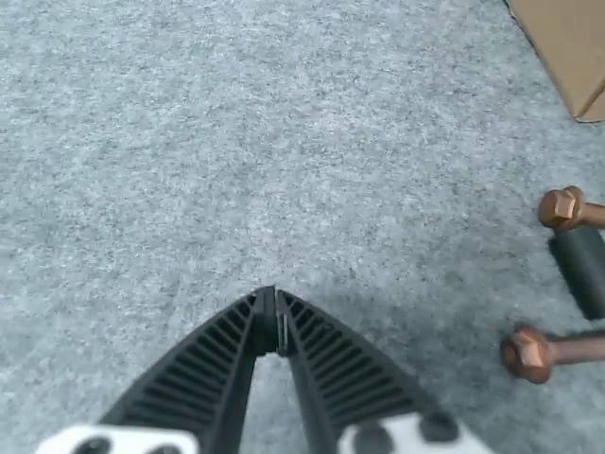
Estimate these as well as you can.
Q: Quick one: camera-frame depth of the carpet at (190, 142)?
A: 21.6 cm
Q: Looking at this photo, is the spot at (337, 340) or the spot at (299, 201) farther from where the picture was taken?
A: The spot at (299, 201)
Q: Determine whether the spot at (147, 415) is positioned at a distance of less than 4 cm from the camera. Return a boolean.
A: False
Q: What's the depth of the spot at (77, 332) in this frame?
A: 17.5 cm
